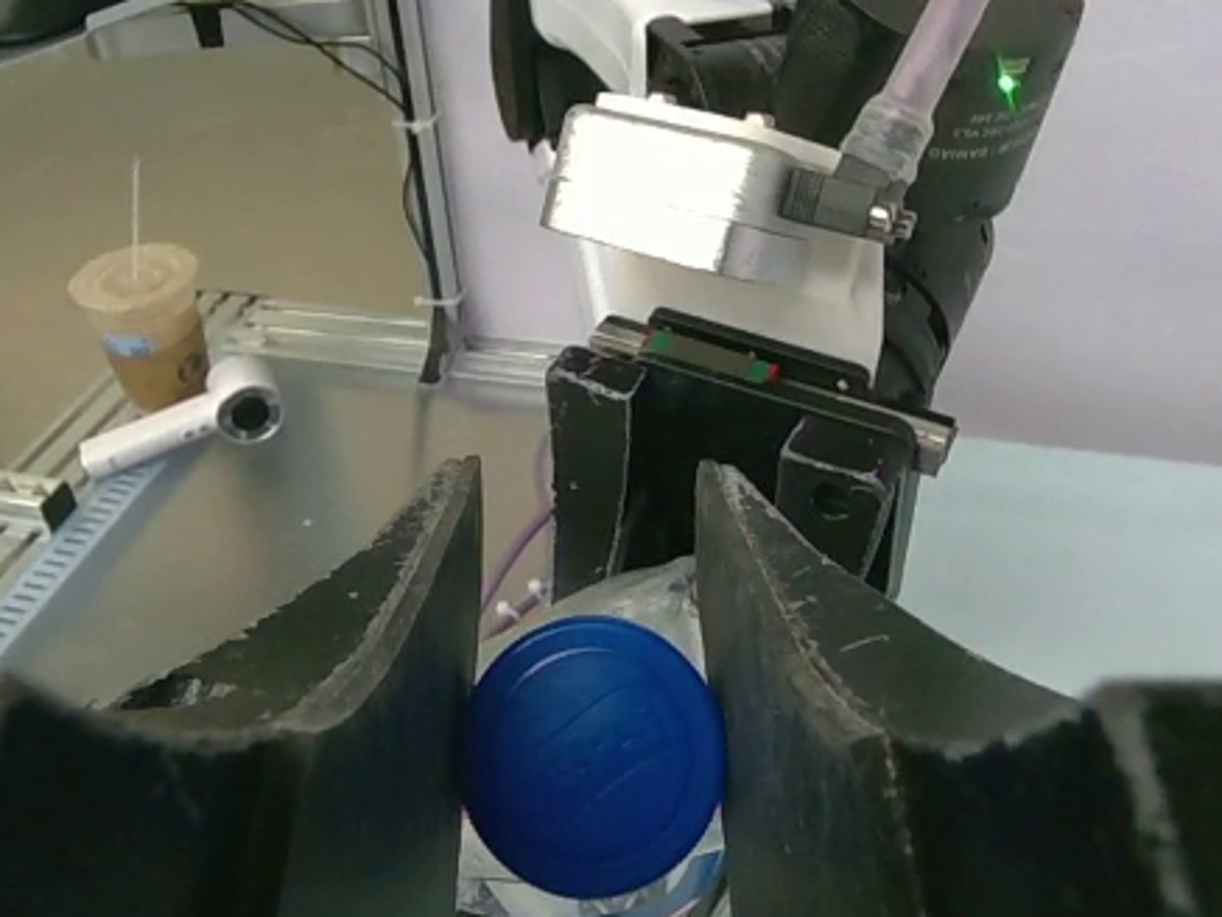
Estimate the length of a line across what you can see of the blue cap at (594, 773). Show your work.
Physical size ≈ 2.7 cm
Edge pixels: (594, 616), (594, 896)
Apparent size = 896 - 616 = 280 px
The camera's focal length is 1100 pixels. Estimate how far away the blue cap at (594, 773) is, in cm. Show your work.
Distance from the camera = focal length * physical size / apparent size = 1100 * 2.7 / 280 = 10.6 cm
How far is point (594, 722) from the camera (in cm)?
11.1
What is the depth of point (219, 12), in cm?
78.6
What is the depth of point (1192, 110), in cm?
72.4
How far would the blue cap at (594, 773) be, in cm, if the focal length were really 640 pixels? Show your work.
Distance from the camera = focal length * physical size / apparent size = 640 * 2.7 / 280 = 6.2 cm
